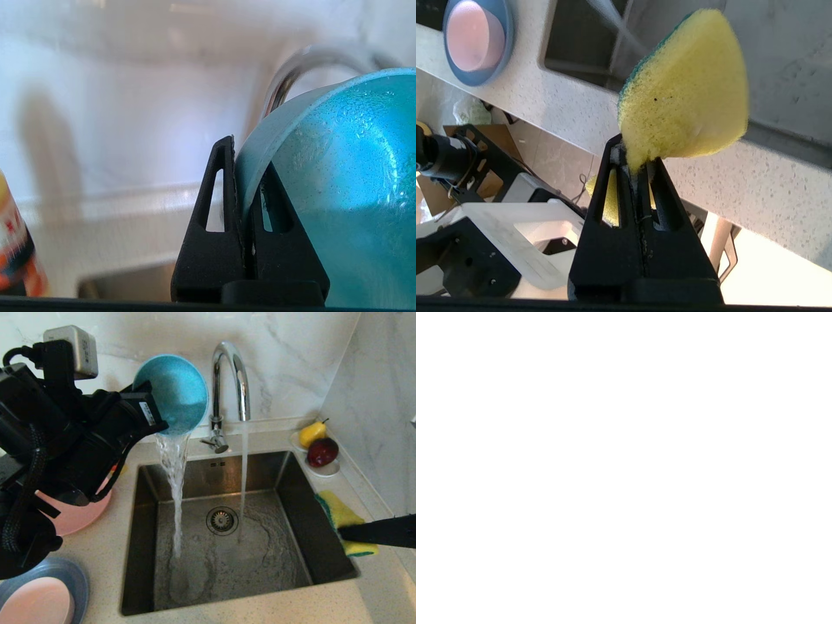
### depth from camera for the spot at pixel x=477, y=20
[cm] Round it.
47cm

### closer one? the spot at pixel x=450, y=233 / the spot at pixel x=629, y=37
the spot at pixel x=450, y=233

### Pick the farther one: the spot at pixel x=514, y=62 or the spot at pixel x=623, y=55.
the spot at pixel x=623, y=55

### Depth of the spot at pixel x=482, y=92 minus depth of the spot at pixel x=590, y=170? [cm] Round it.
-94cm

